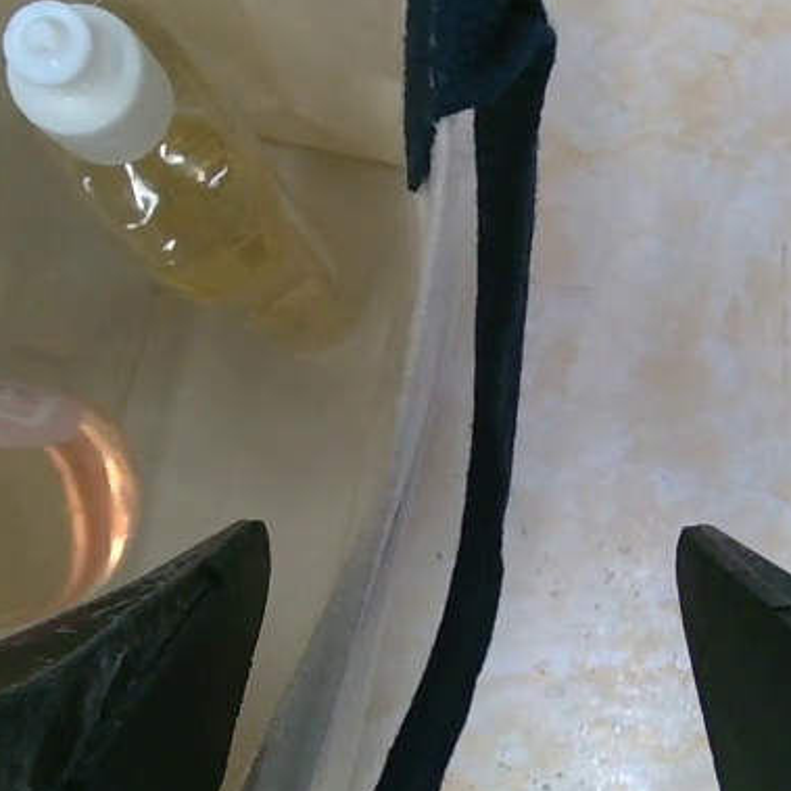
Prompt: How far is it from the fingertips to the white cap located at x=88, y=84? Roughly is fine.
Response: 5 inches

